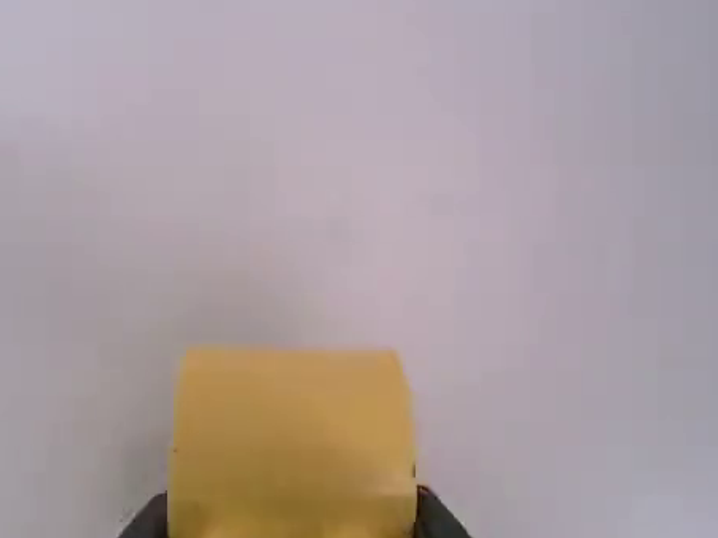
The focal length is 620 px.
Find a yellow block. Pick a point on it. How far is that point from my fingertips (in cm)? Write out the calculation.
Where the fingertips would meet: pixel (292, 524), depth ≈ 9.5 cm
Yellow block: pixel (295, 484), depth ≈ 7.9 cm
Forward = object depth − fingertip depth = 7.9 − 9.5 = -1.6 cm
Right of the fingertips ≈ 0.0 cm
Down from the fingertips ≈ -1.1 cm
Straight-line distance = √(forward² + right² + down²) = √((-1.6)² + 0.0² + (-1.1)²) = 1.9 cm
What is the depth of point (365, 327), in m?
0.178
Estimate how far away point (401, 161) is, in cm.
17.8
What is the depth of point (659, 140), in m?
0.181
